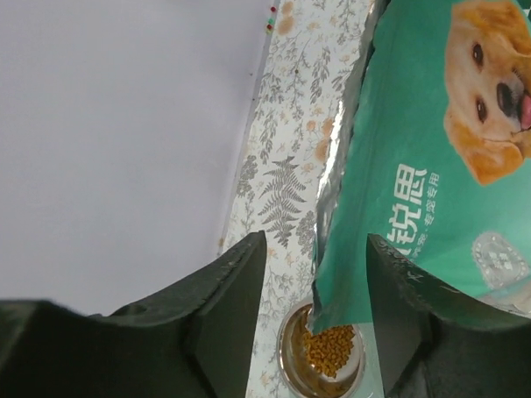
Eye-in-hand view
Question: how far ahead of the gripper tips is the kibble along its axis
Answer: About 3.5 inches

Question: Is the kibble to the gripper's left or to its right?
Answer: Right

